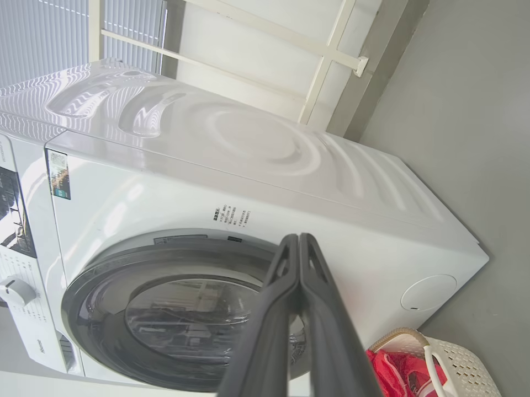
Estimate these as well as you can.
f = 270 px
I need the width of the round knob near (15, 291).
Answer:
Roughly 5.1cm.
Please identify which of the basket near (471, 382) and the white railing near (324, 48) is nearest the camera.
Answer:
The basket.
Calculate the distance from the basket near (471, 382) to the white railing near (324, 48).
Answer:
Roughly 118.9cm.
